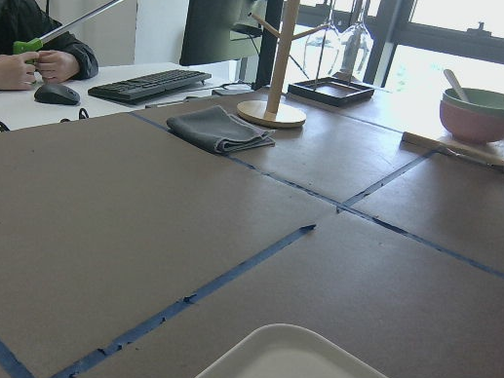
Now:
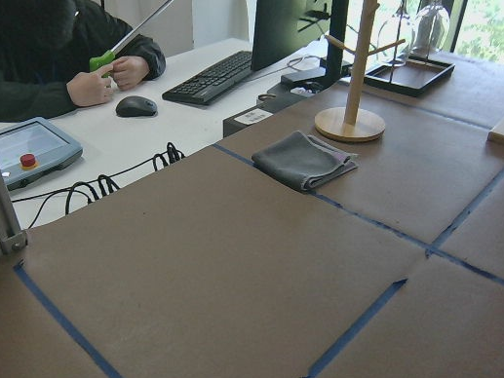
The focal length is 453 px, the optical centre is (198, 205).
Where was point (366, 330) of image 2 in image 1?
[265, 263]
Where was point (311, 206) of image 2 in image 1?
[222, 165]
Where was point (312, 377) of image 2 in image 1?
[195, 299]
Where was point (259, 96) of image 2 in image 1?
[187, 97]
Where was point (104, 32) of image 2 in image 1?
[37, 30]
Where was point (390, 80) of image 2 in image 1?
[314, 90]
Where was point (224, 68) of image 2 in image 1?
[157, 78]
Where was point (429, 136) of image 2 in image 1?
[347, 132]
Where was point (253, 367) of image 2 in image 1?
[125, 286]
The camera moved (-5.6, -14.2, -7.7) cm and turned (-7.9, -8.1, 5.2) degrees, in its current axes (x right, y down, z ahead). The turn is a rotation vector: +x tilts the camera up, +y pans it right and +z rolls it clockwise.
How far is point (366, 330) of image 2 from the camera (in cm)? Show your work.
In image 1: (265, 263)
Lens distortion: small
Corrected for the turn = (265, 263) rotated by (7.9, 8.1, -5.2) degrees = (334, 192)
Parallax in y = 192 - 330 = -138 px
Pixels from centre = 192 - 205 = -13 px
Depth = (focal length * move down - pixels from centre * move ahead) / parallax = (453 * (-14.2) - (-13) * (-7.7)) / (-138) = (-6432.6 - 100.1) / (-138) = -6532.7 / (-138) = 47.3 cm
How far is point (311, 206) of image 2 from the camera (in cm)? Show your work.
In image 1: (222, 165)
Lens distortion: small
Corrected for the turn = (222, 165) rotated by (7.9, 8.1, -5.2) degrees = (282, 94)
Parallax in y = 94 - 206 = -112 px
Pixels from centre = 94 - 205 = -111 px
Depth = (focal length * move down - pixels from centre * move ahead) / parallax = (453 * (-14.2) - (-111) * (-7.7)) / (-112) = (-6432.6 - 854.7) / (-112) = -7287.3 / (-112) = 65.1 cm
